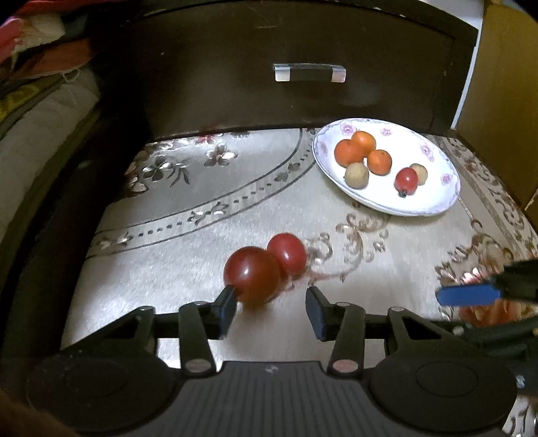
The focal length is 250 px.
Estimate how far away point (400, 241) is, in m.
0.22
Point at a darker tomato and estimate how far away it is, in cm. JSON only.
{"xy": [252, 274], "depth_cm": 16.1}
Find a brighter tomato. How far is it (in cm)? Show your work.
Location: (287, 253)
Opposite edges: (277, 234), (303, 274)
Span in pixels = √((303 − 277)² + (274 − 234)²) = 48 px
Actual span ≈ 3.7 cm
Distance from the camera = focal length × actual span / span in pixels = 250 × 3.7 / 48 = 19.3 cm
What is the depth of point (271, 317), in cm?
17.6
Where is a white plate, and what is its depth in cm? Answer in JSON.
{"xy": [440, 198], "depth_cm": 22.4}
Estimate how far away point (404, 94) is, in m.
0.29
